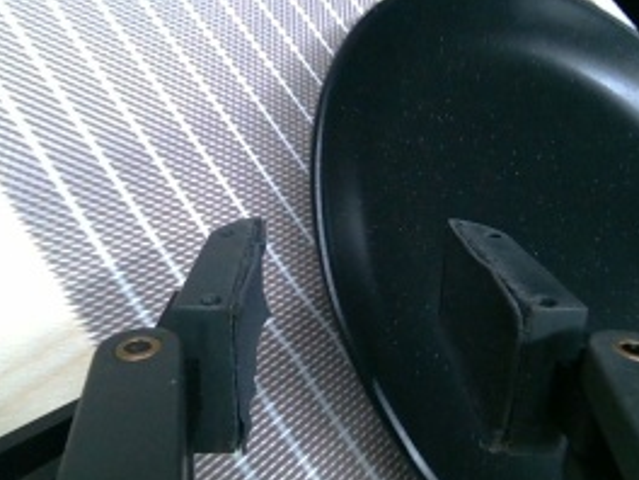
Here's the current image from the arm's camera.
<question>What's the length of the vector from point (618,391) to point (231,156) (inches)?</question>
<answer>That's roughly 4.7 in.</answer>
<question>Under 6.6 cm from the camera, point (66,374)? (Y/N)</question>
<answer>N</answer>
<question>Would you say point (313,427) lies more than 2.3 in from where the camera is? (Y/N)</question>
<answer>Y</answer>
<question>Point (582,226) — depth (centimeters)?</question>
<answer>Looks like 17.2 cm.</answer>
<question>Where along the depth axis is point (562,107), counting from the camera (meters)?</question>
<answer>About 0.190 m from the camera.</answer>
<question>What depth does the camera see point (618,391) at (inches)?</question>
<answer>Looks like 2.4 in.</answer>
